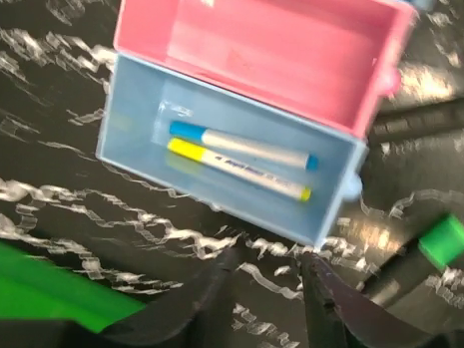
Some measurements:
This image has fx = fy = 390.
If a hand at the photo's centre reaches for the light blue bin located at (154, 136), does it go left or right? Left.
If someone accidentally deleted half the image and the part of the light blue bin located at (154, 136) vanished, which half went, right or left? Left.
